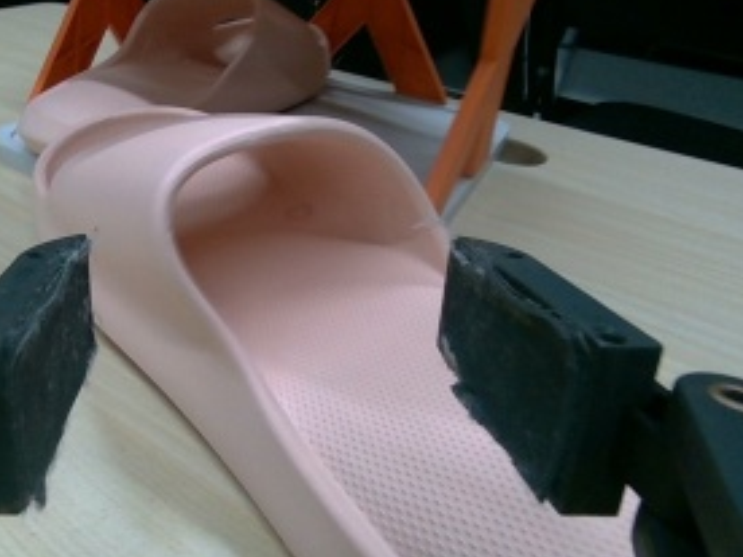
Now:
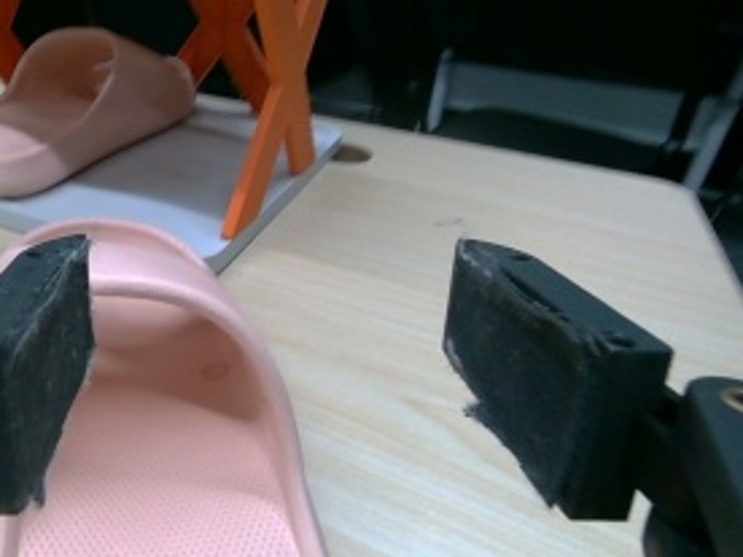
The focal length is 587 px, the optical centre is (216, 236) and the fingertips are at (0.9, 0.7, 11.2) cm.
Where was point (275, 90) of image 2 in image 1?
[485, 73]
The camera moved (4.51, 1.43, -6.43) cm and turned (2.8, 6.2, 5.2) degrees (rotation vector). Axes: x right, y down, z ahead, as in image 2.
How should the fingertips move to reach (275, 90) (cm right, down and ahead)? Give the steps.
In image 1: (485, 73)
Lens distortion: small
Corrected for the turn = (485, 73) rotated by (-2.8, -6.2, -5.2) degrees = (395, 90)
Parallax in x = 395 − 275 = 120 px
Pixels from centre = 395 − 216 = 179 px
Depth = (focal length × move right − pixels from centre × move ahead) ÷ parallax = (587 × 4.51 − 179 × (-6.43)) ÷ 120 = (2647.37 − (-1150.97)) ÷ 120 = 3798.34 ÷ 120 = 31.7 cm
Right of the camera = (x − centre x) × depth ÷ focal length = (275 − 216) × 31.7 ÷ 587 = 3.2 cm
Down from the camera = (y − centre y) × depth ÷ focal length = (90 − 236) × 31.7 ÷ 587 = -7.9 cm
Offset = (right, down, depth) − fingertips = (3.2, -7.9, 31.7) − (0.9, 0.7, 11.2) = (2.3, -8.6, 20.5) cm
Between the fingers? no
